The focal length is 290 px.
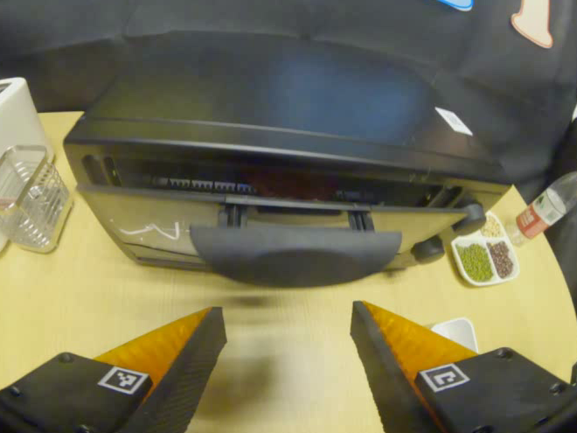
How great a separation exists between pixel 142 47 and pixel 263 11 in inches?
9.27

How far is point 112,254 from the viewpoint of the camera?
0.26 metres

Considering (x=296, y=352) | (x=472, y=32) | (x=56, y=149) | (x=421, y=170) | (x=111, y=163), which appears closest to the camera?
(x=111, y=163)

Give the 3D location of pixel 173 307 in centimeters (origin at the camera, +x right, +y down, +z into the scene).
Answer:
(-11.1, 10.5, 24.7)

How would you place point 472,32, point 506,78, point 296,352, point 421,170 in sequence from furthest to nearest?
point 506,78 → point 472,32 → point 296,352 → point 421,170

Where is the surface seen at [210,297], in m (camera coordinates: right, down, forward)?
(-0.077, 0.094, 0.262)

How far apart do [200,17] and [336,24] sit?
25.2cm

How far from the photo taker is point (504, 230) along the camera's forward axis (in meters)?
0.40

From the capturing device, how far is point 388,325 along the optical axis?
120 mm

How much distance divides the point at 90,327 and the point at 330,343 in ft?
0.80

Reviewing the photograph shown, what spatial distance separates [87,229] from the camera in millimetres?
269

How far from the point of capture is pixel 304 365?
0.24 meters

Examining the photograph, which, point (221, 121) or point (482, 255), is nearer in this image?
point (221, 121)

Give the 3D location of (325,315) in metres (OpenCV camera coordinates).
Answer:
(0.039, 0.118, 0.275)

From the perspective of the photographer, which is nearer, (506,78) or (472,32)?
(472,32)

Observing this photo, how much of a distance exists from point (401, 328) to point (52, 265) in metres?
0.34

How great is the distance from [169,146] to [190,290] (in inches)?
7.62

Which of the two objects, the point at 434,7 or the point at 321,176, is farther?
the point at 434,7

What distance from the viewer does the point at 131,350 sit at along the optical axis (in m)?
0.09

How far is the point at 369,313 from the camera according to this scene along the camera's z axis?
13.5 centimetres

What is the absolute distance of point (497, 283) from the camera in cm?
33.7

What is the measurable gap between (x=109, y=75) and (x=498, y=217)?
81.4 cm

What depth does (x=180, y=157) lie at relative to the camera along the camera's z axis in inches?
4.83
